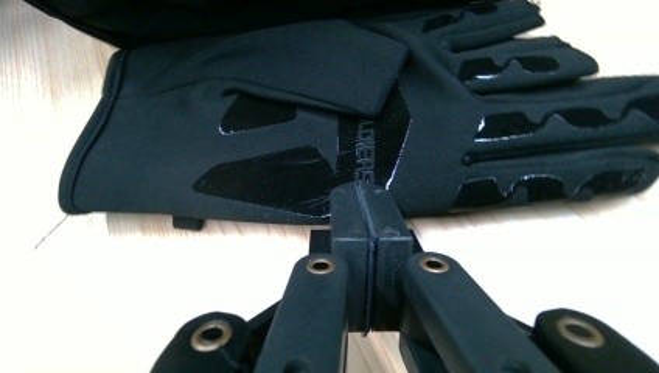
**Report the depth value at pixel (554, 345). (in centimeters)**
5.2 cm

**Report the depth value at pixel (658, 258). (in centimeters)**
14.0 cm

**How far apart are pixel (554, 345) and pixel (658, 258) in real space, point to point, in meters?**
0.134 m

